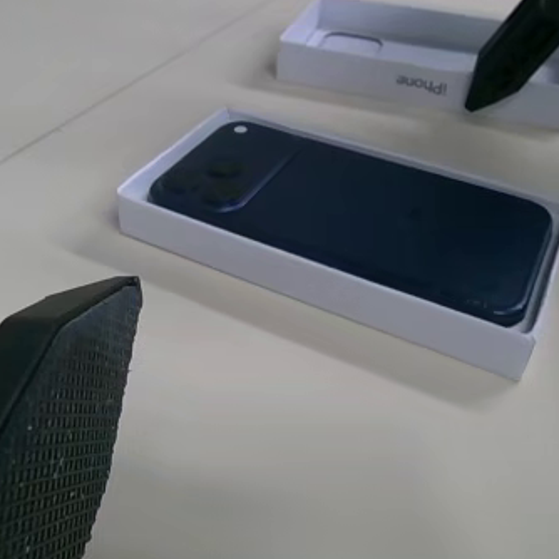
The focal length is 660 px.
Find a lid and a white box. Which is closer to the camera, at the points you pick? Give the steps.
Lid: pixel (407, 86), depth ≈ 39.0 cm
White box: pixel (322, 290), depth ≈ 24.6 cm
Compare the depths: 24.6 < 39.0
Closer: white box
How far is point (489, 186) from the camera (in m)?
0.291
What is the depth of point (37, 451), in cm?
6.6
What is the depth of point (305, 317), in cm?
24.7
